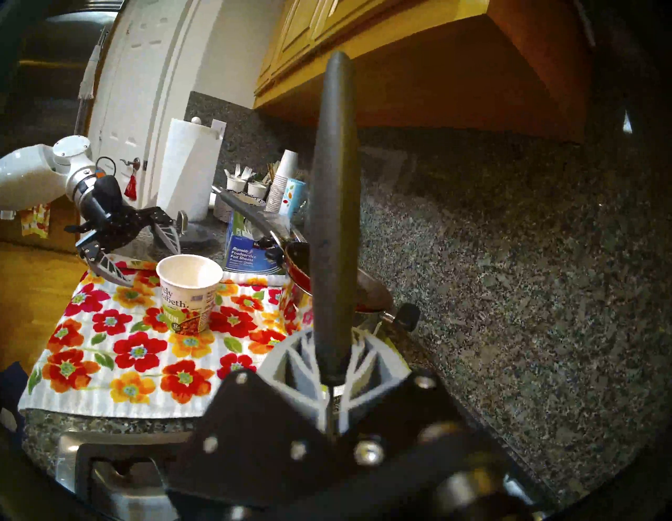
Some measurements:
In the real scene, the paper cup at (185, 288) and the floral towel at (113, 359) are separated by five inches, point to point.
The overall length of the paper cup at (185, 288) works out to five inches.
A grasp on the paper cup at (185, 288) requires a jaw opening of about three inches.
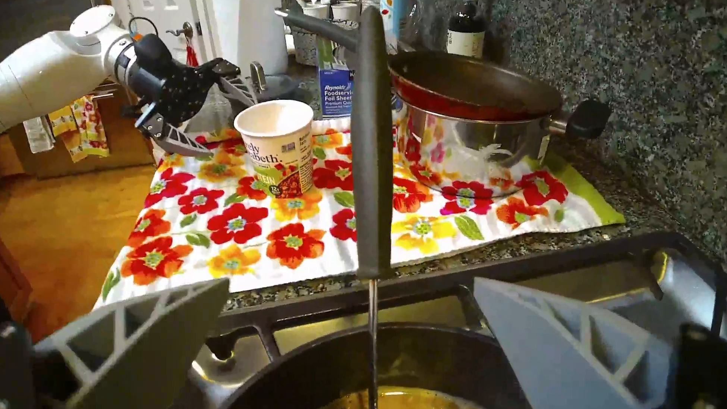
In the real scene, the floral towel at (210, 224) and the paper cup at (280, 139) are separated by five inches, point to point.
